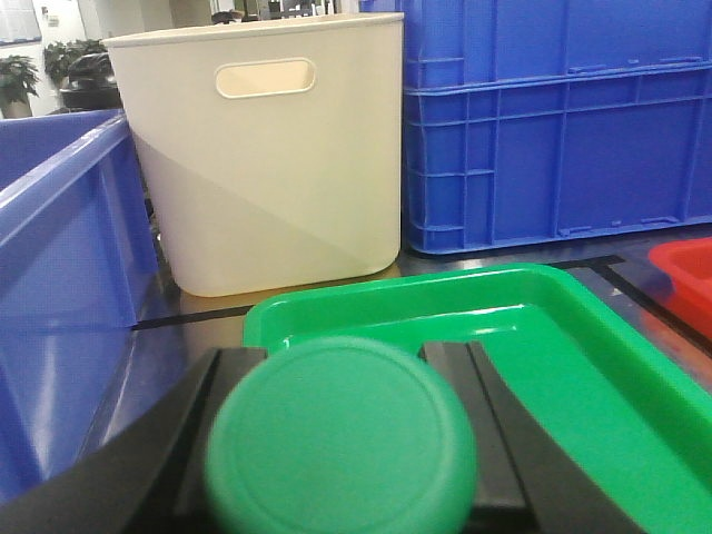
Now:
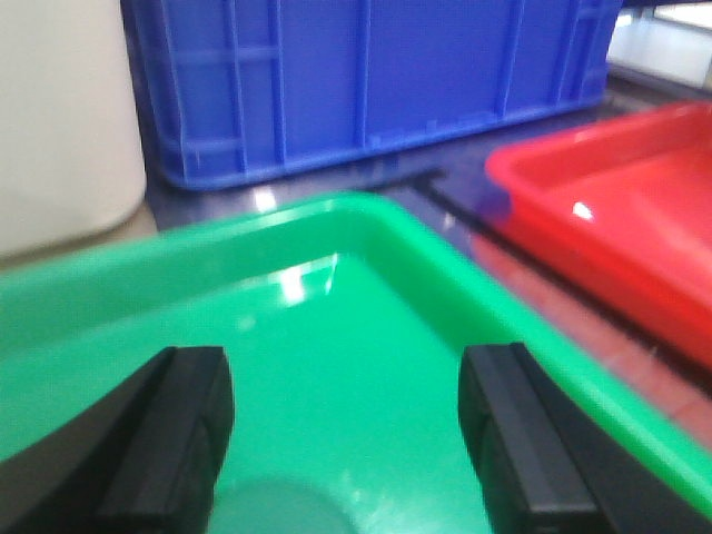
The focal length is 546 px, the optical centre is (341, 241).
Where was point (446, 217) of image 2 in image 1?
[615, 290]
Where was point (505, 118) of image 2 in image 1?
[687, 222]
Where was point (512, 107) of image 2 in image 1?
[694, 214]
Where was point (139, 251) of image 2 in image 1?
[398, 284]
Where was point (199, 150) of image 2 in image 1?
[435, 232]
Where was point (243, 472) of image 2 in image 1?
hidden
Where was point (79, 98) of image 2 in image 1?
[373, 196]
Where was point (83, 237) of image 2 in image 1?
[361, 279]
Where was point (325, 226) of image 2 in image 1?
[515, 283]
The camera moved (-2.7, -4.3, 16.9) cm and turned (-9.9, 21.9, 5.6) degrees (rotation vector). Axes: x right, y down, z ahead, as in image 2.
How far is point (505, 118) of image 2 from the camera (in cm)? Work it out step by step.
In image 1: (687, 222)
Lens distortion: small
Corrected for the turn = (687, 222) rotated by (9.9, -21.9, -5.6) degrees = (439, 114)
Disparity in x = 439 - 505 = -66 px
Pixels from centre = 439 - 341 = 98 px
Depth = (focal length × move right - pixels from centre × move ahead) / disparity = (546 × (-2.7) - 98 × 16.9) / (-66) = (-1474.2 - 1656.2) / (-66) = -3130.4 / (-66) = 47.4 cm
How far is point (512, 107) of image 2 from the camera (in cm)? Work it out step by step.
In image 1: (694, 214)
Lens distortion: small
Corrected for the turn = (694, 214) rotated by (9.9, -21.9, -5.6) degrees = (444, 107)
Disparity in x = 444 - 512 = -68 px
Pixels from centre = 444 - 341 = 103 px
Depth = (focal length × move right - pixels from centre × move ahead) / disparity = (546 × (-2.7) - 103 × 16.9) / (-68) = (-1474.2 - 1740.7) / (-68) = -3214.9 / (-68) = 47.3 cm
